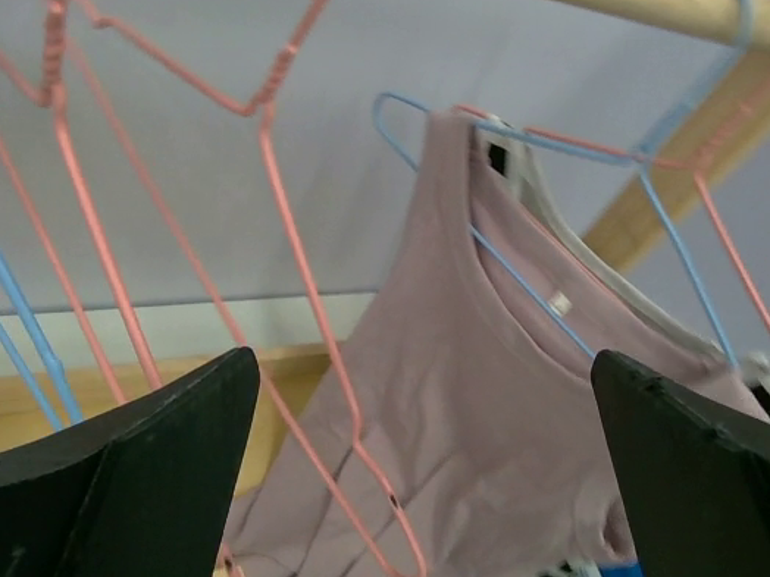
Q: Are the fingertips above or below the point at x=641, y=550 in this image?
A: above
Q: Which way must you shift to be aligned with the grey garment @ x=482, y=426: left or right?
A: right
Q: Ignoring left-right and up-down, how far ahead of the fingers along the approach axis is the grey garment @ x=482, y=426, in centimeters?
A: ~15.4 centimeters
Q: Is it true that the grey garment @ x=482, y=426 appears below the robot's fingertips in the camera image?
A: yes
